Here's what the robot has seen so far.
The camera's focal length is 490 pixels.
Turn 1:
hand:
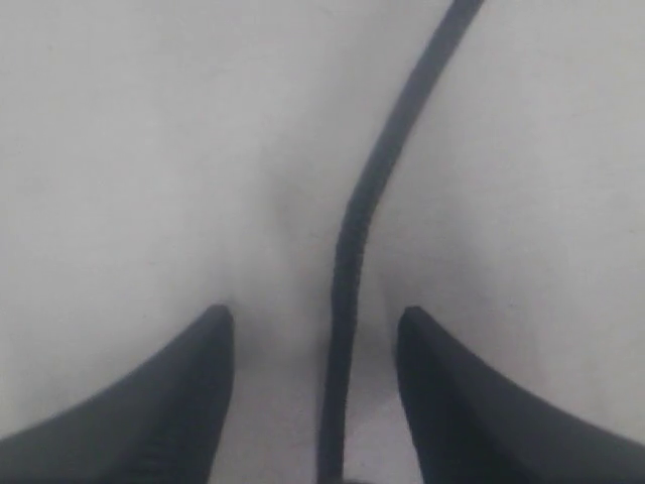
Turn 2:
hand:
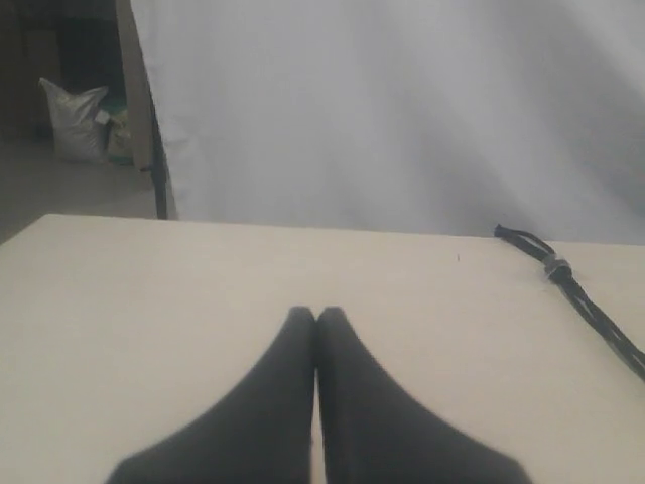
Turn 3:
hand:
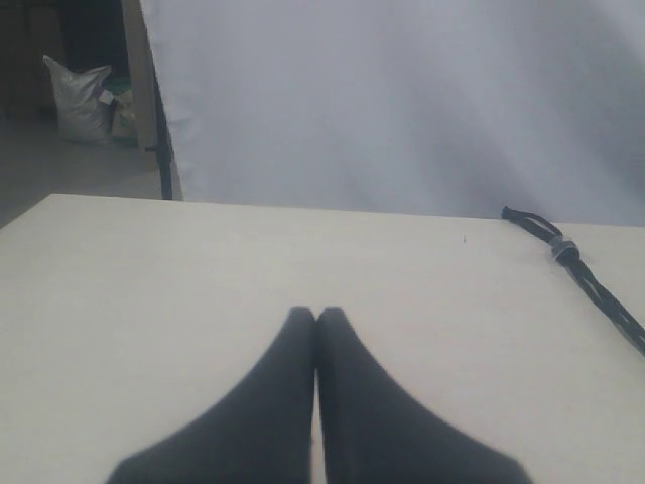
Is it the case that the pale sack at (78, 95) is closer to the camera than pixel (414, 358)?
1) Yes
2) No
2
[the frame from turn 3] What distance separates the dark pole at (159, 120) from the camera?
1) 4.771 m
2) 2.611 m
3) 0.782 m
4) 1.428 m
3
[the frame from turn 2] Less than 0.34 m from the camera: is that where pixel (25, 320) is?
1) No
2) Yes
1
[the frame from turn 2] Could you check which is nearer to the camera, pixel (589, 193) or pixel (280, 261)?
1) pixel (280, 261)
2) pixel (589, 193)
1
